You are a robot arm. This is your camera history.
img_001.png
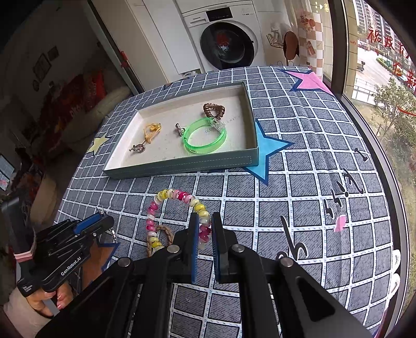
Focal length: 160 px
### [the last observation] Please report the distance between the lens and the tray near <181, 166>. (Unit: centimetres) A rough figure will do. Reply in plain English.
24 cm, roughly.

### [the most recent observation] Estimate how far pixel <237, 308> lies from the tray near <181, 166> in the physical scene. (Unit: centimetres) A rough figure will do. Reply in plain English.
~21 cm

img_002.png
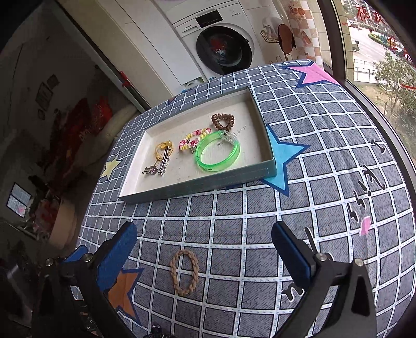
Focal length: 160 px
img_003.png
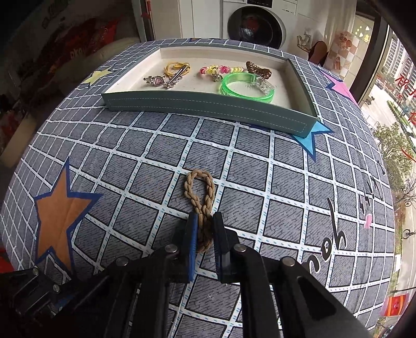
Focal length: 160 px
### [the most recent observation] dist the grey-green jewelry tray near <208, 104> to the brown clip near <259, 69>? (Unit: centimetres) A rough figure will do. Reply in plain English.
It's about 16 cm.

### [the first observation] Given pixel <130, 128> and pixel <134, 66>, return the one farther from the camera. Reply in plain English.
Looks like pixel <134, 66>.

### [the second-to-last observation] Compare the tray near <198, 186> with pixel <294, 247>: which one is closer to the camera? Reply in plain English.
That's pixel <294, 247>.

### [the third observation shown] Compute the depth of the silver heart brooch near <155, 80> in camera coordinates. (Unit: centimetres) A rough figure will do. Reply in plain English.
22 cm or so.

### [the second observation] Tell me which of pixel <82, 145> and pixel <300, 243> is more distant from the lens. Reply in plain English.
It's pixel <82, 145>.

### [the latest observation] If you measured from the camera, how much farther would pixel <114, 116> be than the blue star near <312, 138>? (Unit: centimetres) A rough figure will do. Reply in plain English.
Around 3 cm, I think.

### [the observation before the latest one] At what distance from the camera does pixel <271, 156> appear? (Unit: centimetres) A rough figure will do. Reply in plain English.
Looks like 20 cm.

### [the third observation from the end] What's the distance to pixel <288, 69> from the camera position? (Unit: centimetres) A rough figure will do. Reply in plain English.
Estimated at 36 cm.

